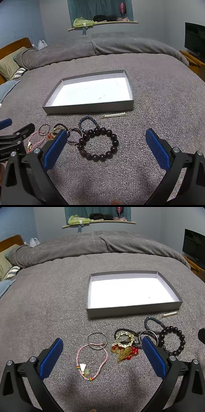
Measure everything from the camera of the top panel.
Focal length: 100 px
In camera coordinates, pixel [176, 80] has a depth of thirty-three centimetres.
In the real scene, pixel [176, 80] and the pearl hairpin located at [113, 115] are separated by thirty-three centimetres, point to point.
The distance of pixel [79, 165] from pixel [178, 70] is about sixty-one centimetres.
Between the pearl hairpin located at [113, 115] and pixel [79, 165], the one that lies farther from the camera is the pearl hairpin located at [113, 115].
